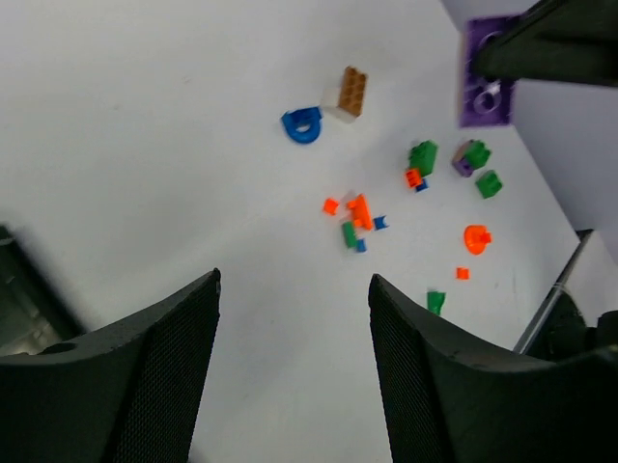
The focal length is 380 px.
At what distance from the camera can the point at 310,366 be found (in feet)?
1.36

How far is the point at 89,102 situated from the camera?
1.188ft

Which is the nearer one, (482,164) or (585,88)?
(482,164)

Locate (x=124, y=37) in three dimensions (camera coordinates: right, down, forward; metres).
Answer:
(-0.192, -0.206, 0.391)

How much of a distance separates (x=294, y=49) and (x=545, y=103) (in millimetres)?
483

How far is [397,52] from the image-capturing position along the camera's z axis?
0.59 meters

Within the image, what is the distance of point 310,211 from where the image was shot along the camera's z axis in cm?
45.4

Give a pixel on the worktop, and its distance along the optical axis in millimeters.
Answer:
(145,145), 379 millimeters

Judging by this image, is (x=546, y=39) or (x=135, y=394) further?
(x=546, y=39)

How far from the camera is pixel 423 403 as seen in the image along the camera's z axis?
78mm

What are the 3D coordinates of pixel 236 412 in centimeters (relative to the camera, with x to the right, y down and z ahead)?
(-7.0, 17.5, 36.7)

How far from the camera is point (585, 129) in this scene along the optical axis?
2.155 feet

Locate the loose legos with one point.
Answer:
[357,210]

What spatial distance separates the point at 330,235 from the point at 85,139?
0.28m

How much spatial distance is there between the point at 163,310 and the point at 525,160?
76.0 cm

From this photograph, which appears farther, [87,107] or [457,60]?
[457,60]

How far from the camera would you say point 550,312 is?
24.54 inches

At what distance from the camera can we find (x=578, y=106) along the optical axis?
2.117ft

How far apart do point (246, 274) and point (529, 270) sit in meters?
0.50
